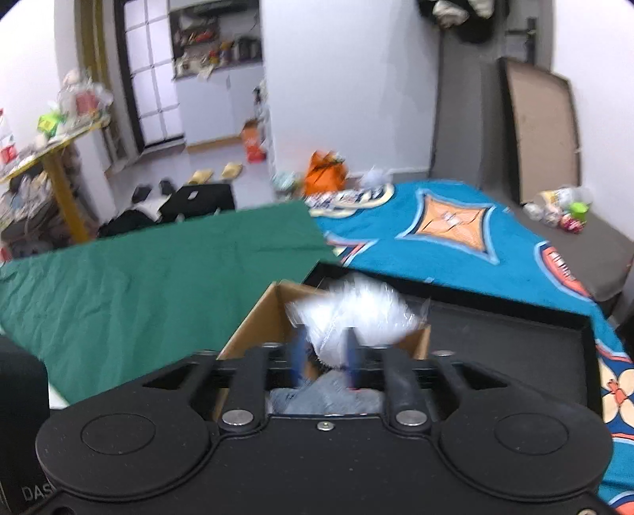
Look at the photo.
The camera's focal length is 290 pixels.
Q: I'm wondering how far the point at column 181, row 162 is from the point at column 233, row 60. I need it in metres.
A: 1.002 m
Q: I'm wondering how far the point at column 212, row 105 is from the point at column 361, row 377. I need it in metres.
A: 2.549 m
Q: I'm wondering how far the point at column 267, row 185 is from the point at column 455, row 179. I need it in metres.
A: 1.026 m
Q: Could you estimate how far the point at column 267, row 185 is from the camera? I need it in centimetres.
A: 161.8 cm
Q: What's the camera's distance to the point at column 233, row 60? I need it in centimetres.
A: 203.7 cm
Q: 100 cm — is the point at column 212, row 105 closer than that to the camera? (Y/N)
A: N
